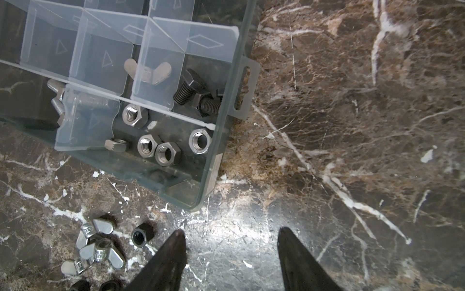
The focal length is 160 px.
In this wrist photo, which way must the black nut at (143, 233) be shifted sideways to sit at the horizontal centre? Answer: right
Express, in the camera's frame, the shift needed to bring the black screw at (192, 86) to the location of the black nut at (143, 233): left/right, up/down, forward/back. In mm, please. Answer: left: 63 millimeters, down: 147 millimeters and forward: 27 millimeters
